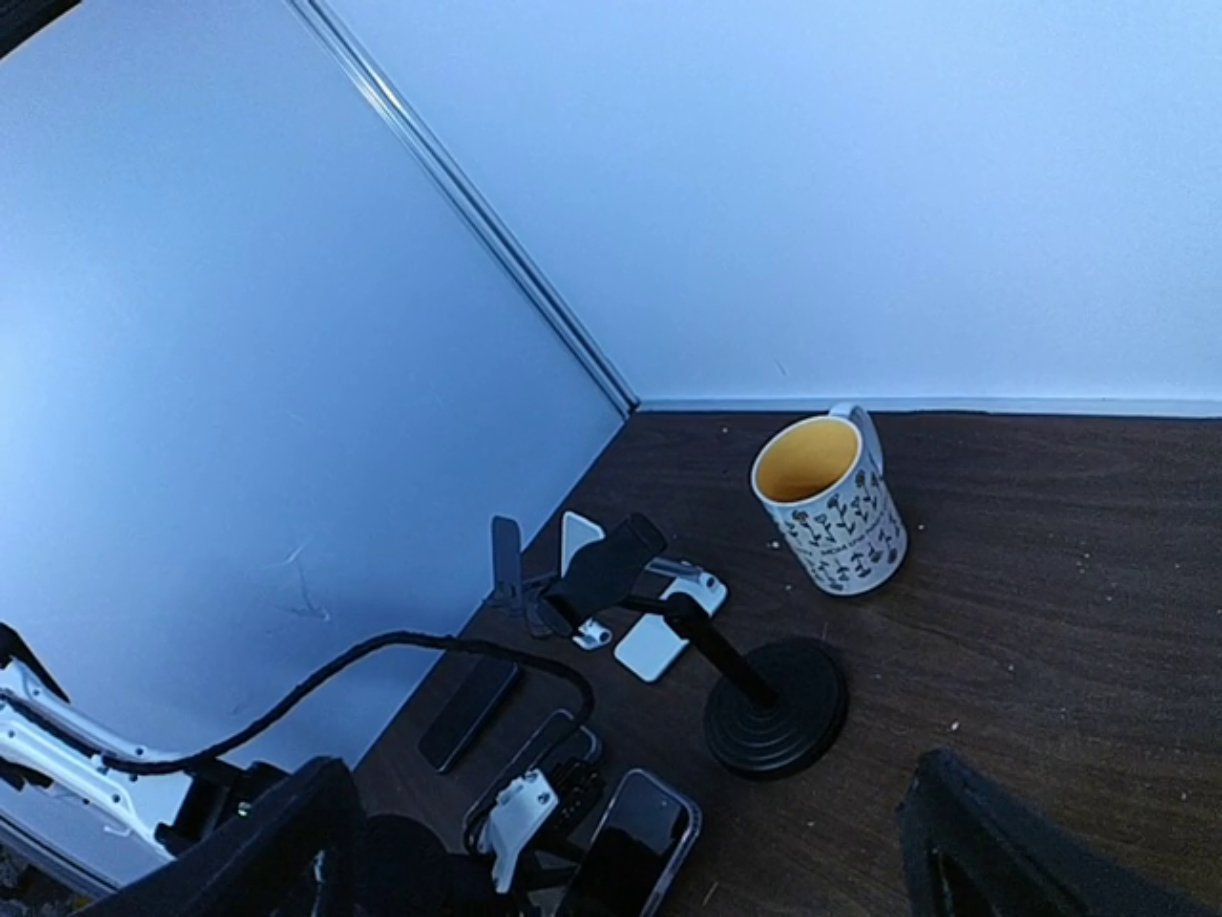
1. Is a left pan the correct fix for the flowered mug being off-centre?
(A) yes
(B) no
B
2. If the flowered mug were moved halfway toward the phone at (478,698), would it then be left of the phone in the camera's view?
(A) yes
(B) no
B
3. If you index the photo as a matrix with rows counted from the top, does the flowered mug sit in a later row than the phone?
(A) yes
(B) no
B
4. A scan reads the image's pixels row by row starting from the bottom. Which does it reach first, the phone or the flowered mug?
(A) the phone
(B) the flowered mug
A
